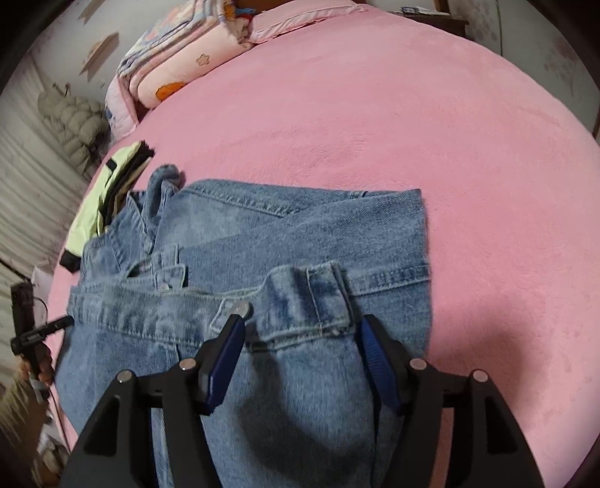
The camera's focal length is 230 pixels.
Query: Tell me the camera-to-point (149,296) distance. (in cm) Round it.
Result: 16 cm.
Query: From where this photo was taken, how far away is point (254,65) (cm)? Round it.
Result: 48 cm.
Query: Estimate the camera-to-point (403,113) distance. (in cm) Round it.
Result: 18 cm.
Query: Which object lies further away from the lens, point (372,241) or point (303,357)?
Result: Point (372,241).
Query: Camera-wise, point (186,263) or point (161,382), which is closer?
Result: Point (161,382).
